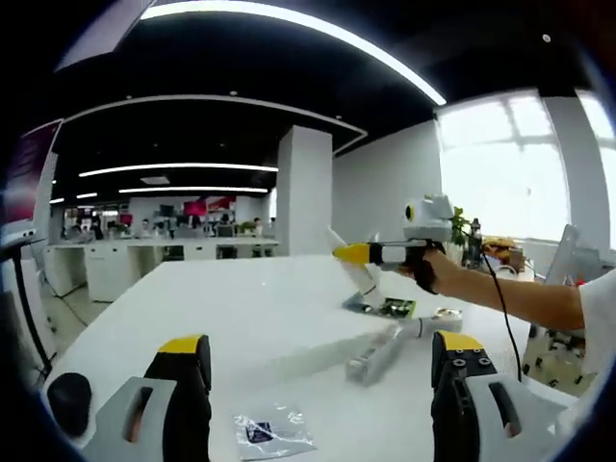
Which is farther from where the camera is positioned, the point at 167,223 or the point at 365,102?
the point at 167,223

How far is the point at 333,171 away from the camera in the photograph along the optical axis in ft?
14.596

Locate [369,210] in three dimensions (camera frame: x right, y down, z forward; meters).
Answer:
(0.909, -0.558, 3.429)

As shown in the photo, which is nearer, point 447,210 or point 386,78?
point 447,210

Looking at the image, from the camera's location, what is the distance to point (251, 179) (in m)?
5.169

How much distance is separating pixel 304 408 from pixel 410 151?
10.419ft

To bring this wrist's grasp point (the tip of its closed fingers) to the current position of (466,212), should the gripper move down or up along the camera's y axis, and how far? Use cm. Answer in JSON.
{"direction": "up", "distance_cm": 40.2}

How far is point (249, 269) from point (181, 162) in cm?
464.0

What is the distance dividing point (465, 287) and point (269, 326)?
0.331 meters

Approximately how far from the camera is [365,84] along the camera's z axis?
6.293 feet

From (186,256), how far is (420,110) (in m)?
3.652

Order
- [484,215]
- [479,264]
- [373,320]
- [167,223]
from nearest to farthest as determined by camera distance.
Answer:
[373,320]
[479,264]
[484,215]
[167,223]

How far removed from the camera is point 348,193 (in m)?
3.942

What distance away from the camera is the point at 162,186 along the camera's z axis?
164.06 inches

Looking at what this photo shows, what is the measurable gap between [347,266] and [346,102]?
9.611 ft

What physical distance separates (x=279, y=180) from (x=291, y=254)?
1.295m

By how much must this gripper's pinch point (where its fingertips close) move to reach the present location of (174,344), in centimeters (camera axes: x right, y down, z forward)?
(-7.3, 0.4, -4.5)

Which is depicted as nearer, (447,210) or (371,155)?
(447,210)

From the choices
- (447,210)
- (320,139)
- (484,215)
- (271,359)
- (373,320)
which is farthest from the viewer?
(320,139)

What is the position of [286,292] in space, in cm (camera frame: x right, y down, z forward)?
(-8.2, 13.4, 53.3)

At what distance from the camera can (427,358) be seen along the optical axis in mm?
220

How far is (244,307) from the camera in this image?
406mm

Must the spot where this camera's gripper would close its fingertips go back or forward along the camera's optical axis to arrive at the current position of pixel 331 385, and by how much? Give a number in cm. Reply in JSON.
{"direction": "forward", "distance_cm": 6.4}

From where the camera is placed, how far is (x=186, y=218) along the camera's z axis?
4.365m

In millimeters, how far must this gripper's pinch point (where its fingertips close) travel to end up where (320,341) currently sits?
193

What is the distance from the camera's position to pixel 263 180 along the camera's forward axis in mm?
5177

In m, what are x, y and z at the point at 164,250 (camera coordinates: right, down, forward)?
(-2.630, 0.142, 2.784)
